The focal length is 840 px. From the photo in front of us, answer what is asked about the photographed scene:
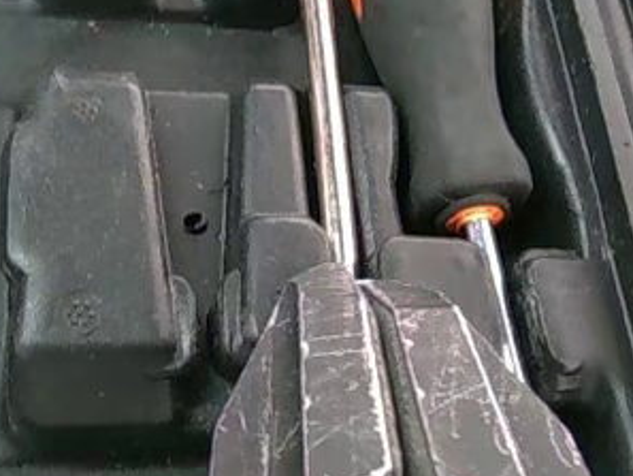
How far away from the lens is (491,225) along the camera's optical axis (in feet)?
0.408

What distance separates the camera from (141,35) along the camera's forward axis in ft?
0.465

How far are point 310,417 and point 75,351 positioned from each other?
4.3 cm

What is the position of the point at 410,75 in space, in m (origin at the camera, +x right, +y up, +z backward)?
(0.014, 0.024, -0.129)

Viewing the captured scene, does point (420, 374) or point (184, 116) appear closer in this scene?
point (420, 374)

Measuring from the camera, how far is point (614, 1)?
13.7 cm

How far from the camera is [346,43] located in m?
0.144

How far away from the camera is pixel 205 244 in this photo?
0.118m

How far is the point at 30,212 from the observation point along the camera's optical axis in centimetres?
10.5

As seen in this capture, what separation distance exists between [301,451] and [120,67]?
90 mm

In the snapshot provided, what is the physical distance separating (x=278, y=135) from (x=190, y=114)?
0.015 m

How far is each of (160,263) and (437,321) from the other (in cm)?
3.9

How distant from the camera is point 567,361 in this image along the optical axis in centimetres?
11.5

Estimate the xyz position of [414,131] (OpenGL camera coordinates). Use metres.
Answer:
(0.015, 0.016, -0.127)

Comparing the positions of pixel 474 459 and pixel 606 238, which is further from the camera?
pixel 606 238

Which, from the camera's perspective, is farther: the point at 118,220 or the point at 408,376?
the point at 118,220

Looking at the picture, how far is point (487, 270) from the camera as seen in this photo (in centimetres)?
11.6

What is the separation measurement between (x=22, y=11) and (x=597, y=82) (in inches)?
3.59

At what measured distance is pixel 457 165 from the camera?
0.124 meters

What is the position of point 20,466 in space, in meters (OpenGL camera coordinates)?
(-0.038, -0.029, -0.107)

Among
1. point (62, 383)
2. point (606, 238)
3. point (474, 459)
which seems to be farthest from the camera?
point (606, 238)

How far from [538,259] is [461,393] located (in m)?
0.053

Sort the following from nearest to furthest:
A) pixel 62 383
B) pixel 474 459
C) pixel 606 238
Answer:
pixel 474 459 < pixel 62 383 < pixel 606 238
